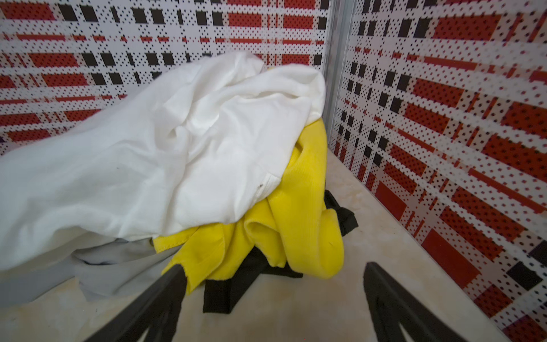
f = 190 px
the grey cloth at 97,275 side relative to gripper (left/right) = left
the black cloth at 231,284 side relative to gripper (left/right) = left
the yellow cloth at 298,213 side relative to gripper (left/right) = right
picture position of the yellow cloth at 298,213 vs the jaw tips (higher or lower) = higher
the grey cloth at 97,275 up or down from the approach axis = down
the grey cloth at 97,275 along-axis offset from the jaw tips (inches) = 2.5
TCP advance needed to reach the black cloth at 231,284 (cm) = 6.5
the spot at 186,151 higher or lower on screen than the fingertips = higher
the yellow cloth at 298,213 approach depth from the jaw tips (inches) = 2.6
